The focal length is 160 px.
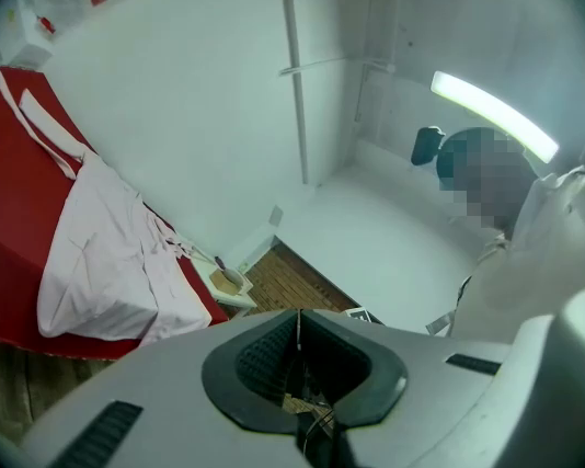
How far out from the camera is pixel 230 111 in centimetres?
86.9

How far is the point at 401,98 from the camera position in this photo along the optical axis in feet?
4.11

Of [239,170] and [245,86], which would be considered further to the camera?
[239,170]

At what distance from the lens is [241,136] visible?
41.14 inches

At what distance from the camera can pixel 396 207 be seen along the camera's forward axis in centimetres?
186.5

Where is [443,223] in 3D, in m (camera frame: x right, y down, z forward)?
(1.924, -0.130, 1.679)

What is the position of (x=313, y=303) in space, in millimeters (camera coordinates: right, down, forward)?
(216, 705, 1615)

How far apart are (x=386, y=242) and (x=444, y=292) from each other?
2.723ft

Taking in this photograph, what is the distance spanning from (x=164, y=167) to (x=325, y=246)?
5.043 feet

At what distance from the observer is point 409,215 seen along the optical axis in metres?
1.79

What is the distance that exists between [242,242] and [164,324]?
142.7cm

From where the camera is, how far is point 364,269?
1.57 meters

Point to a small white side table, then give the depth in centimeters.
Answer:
[222, 295], 92.2 centimeters

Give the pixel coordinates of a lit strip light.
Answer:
(491,112)

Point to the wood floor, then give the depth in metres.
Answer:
[299,278], 1.755 metres

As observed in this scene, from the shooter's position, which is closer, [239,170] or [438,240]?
[239,170]

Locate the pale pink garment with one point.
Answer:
(107,259)

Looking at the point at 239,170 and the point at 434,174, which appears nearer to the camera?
the point at 239,170

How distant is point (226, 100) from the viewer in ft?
2.63

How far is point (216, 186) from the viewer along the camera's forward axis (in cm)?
115.1

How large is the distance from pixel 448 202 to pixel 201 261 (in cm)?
268.1
